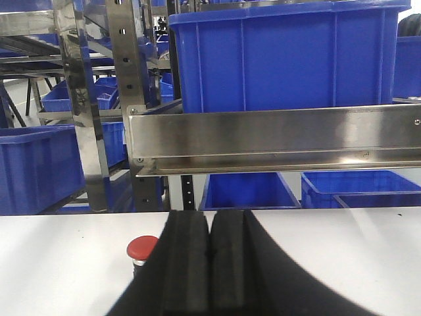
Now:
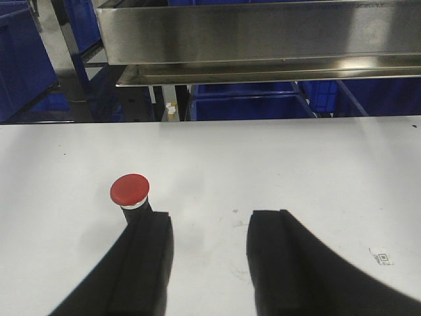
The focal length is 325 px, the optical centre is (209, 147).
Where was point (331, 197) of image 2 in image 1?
[329, 269]
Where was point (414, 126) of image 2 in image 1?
[400, 215]
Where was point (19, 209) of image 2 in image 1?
[35, 279]
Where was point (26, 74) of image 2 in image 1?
[55, 181]
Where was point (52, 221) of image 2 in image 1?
[65, 289]
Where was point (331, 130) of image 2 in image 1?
[324, 217]
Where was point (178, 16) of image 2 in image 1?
[190, 120]
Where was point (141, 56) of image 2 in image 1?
[159, 151]
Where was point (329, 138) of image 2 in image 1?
[323, 223]
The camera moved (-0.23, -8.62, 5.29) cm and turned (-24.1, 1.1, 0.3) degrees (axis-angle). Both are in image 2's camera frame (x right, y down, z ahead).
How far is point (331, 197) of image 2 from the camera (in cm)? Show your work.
In image 1: (329, 269)
Lens distortion: small
Without the rotation = (329, 269) rotated by (24.1, -1.1, -0.3) degrees = (315, 126)
Disparity in y = 126 − 197 = -71 px
Pixels from centre = 126 − 147 = -21 px
Depth = (focal length × move down − pixels from centre × move ahead) / disparity = (325 × (-8.62) − (-21) × 5.29) / (-71) = (-2801.5 − (-111.09)) / (-71) = -2690.41 / (-71) = 37.9 cm
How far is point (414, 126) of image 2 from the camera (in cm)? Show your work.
In image 1: (400, 215)
Lens distortion: small
Without the rotation = (400, 215) rotated by (24.1, -1.1, -0.3) degrees = (392, 75)
Disparity in y = 75 − 126 = -51 px
Pixels from centre = 75 − 147 = -72 px
Depth = (focal length × move down − pixels from centre × move ahead) / disparity = (325 × (-8.62) − (-72) × 5.29) / (-51) = (-2801.5 − (-380.88)) / (-51) = -2420.62 / (-51) = 47.5 cm
